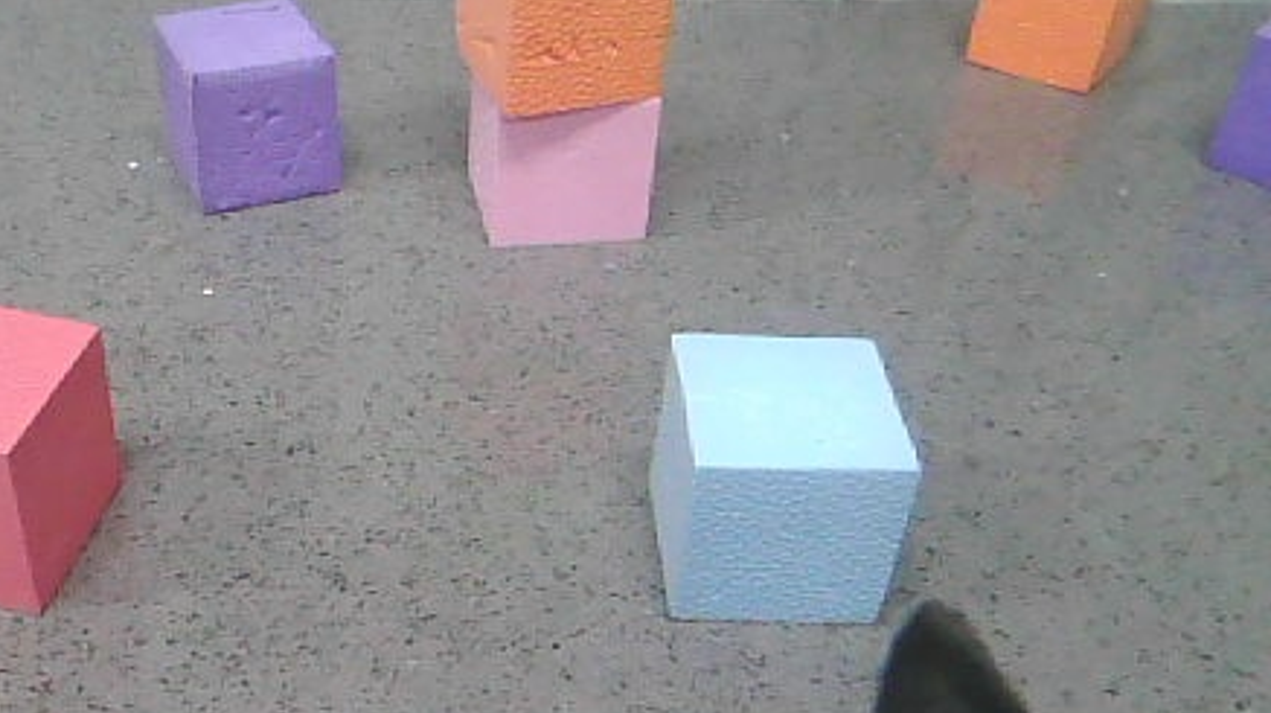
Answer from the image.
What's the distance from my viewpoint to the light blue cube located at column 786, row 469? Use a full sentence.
The depth of the light blue cube located at column 786, row 469 is 373 millimeters.
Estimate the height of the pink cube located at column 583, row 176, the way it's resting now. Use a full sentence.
The pink cube located at column 583, row 176 rises 51 millimeters from the table.
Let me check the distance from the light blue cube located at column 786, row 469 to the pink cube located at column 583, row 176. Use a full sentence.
The distance of the light blue cube located at column 786, row 469 from the pink cube located at column 583, row 176 is about 207 millimeters.
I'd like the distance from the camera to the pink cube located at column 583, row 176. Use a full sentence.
In this image, the depth of the pink cube located at column 583, row 176 is roughly 544 millimeters.
